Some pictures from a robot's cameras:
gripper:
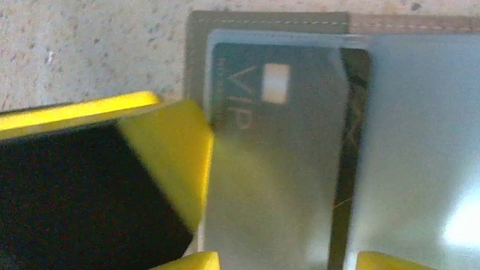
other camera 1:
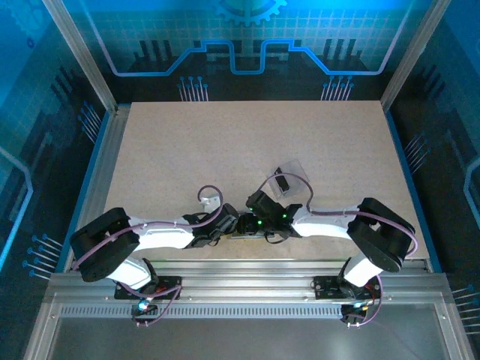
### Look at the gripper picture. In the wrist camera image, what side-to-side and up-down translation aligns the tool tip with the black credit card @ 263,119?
7 millimeters to the left, 29 millimeters up

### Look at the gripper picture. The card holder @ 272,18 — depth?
about 111 millimeters

